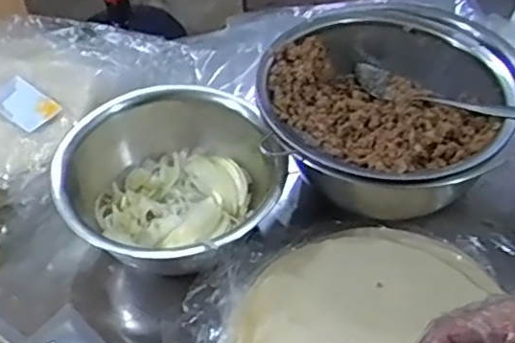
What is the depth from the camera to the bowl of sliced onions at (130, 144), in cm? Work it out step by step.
Edges: (49, 174), (288, 174)
True span across the line of sight ≈ 20.6 cm
Span in pixels = 288 − 49 = 239 px
Focal length ≈ 660 px
Distance from the camera = focal length × true span / span in pixels = 660 × 20.6 / 239 = 56.9 cm
